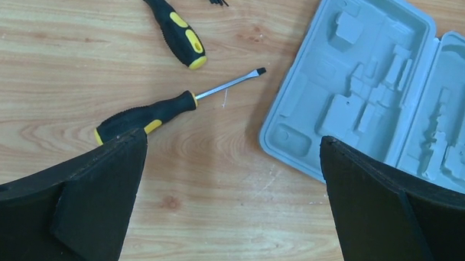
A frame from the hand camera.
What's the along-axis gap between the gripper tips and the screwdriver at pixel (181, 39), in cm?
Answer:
The screwdriver at pixel (181, 39): 11.8 cm.
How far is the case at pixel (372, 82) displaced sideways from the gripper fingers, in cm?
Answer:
Looks like 13.6 cm right.
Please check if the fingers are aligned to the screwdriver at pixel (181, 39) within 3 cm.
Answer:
no
